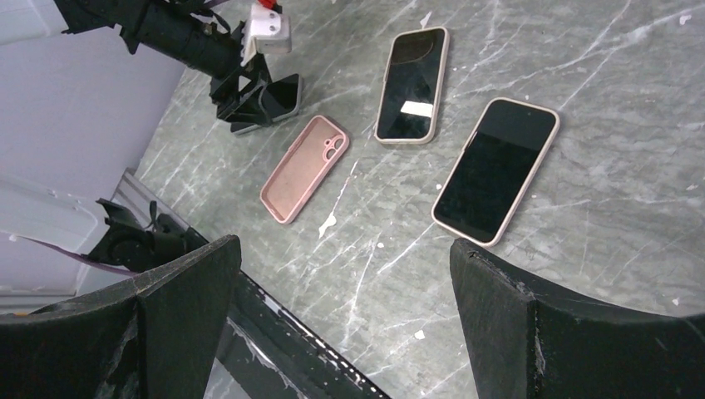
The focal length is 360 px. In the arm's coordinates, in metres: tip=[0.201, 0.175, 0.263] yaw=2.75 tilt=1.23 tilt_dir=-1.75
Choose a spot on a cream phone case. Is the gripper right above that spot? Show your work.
Cream phone case: at (551, 136)
Going straight down, the gripper lands at: (486, 282)
Error right in the image ≈ 0.078 m
Error up in the image ≈ 0.133 m
Image right, in the arm's axes = (cos(yaw), sin(yaw)) = (cos(2.75), sin(2.75)) = (-0.924, 0.382)
Image up, in the arm's axes = (-sin(yaw), cos(yaw)) = (-0.382, -0.924)
Move = error right × image right + error up × image up = 0.078 × (-0.924, 0.382) + 0.133 × (-0.382, -0.924) = (-0.123, -0.093) m
New position = tip + move = (0.201, 0.175) + (-0.123, -0.093) = (0.078, 0.082) m
Distance to move = √((-0.123)² + (-0.093)²) = 0.154 m
Lined up (within 0.02 m)? 0.154 ≥ 0.02, so no
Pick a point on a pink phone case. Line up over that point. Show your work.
Pink phone case: at (322, 143)
Going straight down, the gripper lands at: (486, 282)
Error right in the image ≈ -0.201 m
Error up in the image ≈ 0.198 m
Image right, in the arm's axes = (cos(yaw), sin(yaw)) = (cos(2.75), sin(2.75)) = (-0.924, 0.382)
Image up, in the arm's axes = (-sin(yaw), cos(yaw)) = (-0.382, -0.924)
Move = error right × image right + error up × image up = -0.201 × (-0.924, 0.382) + 0.198 × (-0.382, -0.924) = (0.110, -0.260) m
New position = tip + move = (0.201, 0.175) + (0.110, -0.260) = (0.311, -0.085) m
Distance to move = √(0.110² + (-0.260)²) = 0.282 m
Lined up to begin with (within 0.02 m)? 0.282 ≥ 0.02, so no
